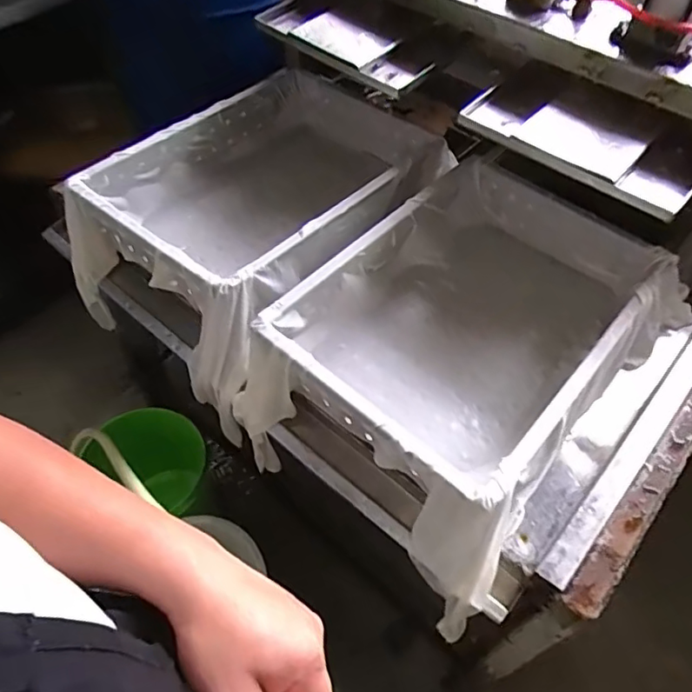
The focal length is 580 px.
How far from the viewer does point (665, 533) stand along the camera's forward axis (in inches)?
68.45

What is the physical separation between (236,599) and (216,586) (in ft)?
0.05

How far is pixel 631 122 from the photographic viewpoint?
35.85 inches

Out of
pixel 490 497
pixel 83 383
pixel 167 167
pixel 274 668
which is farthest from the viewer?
pixel 83 383

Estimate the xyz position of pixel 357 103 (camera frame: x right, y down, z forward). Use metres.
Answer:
(0.022, -0.465, 1.108)

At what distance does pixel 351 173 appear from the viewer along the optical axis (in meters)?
1.19

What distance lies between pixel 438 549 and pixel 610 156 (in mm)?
585

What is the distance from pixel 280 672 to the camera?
1.152 ft

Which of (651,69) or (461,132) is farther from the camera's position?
(461,132)

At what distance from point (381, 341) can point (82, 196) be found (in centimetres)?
50.8

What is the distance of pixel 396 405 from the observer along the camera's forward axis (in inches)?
31.30

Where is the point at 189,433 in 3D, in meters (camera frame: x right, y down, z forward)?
(-0.361, 0.201, 1.330)

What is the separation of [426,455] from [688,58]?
65.4cm

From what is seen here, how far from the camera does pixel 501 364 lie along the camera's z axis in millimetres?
830

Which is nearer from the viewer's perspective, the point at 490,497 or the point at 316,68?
the point at 490,497

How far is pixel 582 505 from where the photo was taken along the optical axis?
0.70 metres

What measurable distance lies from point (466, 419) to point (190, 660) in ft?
1.62

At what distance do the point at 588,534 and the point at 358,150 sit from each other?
0.81 m

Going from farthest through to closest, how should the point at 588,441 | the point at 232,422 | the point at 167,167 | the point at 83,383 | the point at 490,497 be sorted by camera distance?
1. the point at 83,383
2. the point at 167,167
3. the point at 232,422
4. the point at 588,441
5. the point at 490,497

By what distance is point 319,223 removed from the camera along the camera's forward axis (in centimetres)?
85.3

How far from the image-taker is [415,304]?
886 mm

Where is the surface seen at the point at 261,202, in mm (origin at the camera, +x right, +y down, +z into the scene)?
(-175, -296, 1196)

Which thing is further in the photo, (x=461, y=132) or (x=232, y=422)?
(x=461, y=132)
